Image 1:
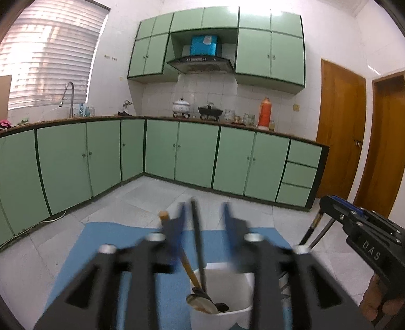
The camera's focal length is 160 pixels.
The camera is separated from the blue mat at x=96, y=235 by thirty-two centimetres.
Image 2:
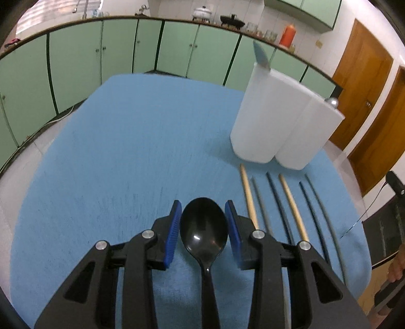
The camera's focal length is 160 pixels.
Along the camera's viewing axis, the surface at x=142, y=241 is seven centimetres out.
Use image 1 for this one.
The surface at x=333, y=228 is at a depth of one hundred eighteen centimetres.
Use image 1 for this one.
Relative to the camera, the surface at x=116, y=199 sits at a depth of one hundred forty-one centimetres.
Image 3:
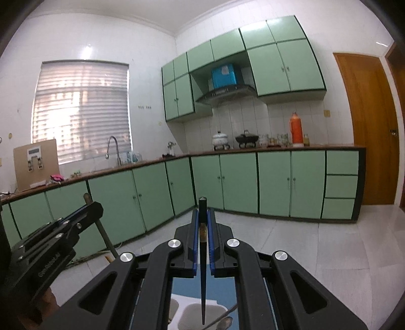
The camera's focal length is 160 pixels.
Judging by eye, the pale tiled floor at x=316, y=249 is ninety centimetres from the camera.
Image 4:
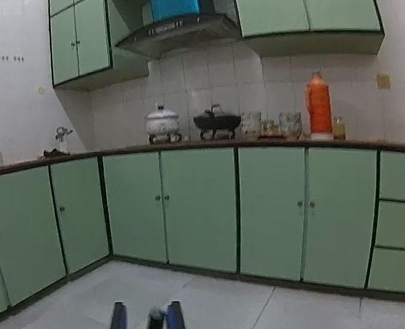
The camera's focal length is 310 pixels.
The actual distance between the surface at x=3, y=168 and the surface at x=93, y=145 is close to one hundred thirty-seven centimetres.
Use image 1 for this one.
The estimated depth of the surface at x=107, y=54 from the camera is one hundred forty-five centimetres.
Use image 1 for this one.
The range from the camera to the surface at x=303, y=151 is one hundred thirty-eight centimetres.
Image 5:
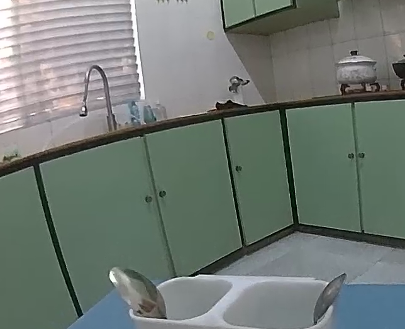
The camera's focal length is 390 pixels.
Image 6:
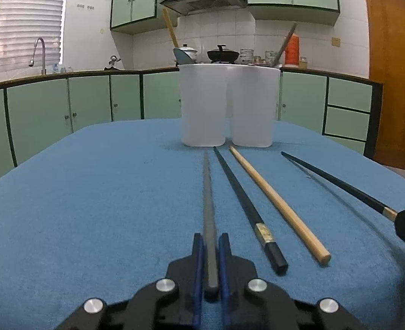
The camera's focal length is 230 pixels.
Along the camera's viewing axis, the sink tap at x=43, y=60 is one hundred forty-four centimetres out.
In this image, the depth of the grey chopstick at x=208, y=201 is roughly seventeen centimetres.
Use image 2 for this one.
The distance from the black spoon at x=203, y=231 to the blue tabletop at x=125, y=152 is thirteen centimetres.
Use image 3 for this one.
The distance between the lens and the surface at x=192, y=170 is two hundred sixteen centimetres.
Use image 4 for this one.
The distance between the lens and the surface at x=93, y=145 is two hundred sixty-nine centimetres.
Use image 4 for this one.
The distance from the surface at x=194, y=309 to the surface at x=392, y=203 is one hundred eleven centimetres.
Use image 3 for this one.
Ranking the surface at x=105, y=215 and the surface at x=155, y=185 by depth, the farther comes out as the surface at x=155, y=185.
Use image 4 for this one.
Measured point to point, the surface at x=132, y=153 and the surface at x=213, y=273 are eighty-eight centimetres apart.
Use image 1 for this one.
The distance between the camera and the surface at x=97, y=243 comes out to thirty centimetres.
